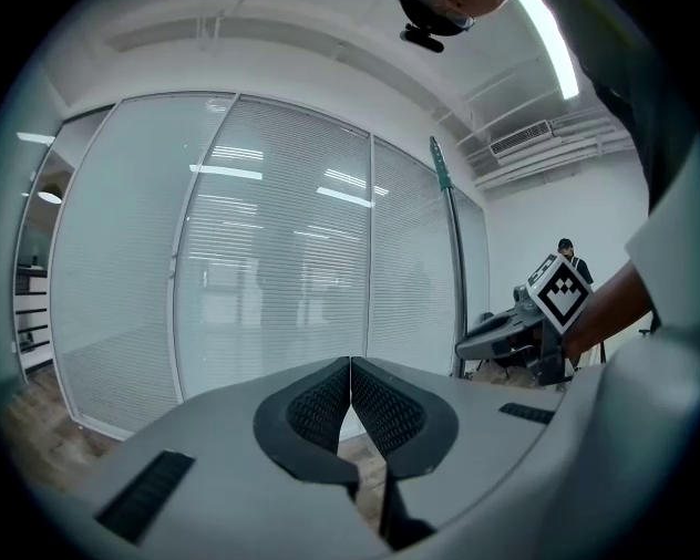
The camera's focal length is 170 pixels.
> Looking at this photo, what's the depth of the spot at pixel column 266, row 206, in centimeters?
79.2 cm
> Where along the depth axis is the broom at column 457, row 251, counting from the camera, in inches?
8.4 in
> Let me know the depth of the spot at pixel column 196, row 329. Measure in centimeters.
61.0 cm
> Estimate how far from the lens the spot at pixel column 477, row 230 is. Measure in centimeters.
195.4 cm
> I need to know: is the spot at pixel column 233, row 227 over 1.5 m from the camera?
No
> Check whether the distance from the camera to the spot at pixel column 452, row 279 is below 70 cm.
No
